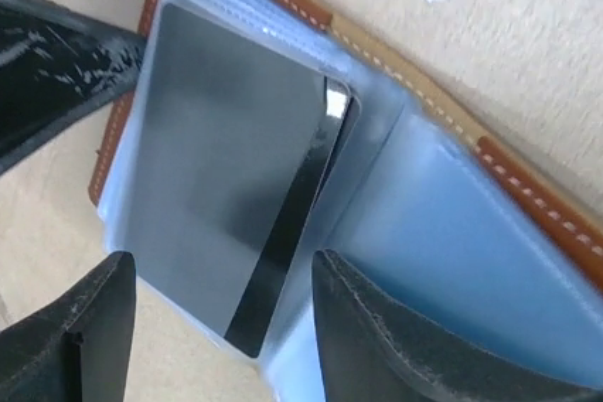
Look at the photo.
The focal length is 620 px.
lateral correction for the card holder seen at (467, 261):
right
the black credit card seen at (218, 147) lateral displacement (cm; use signs: + is right):
-0.1
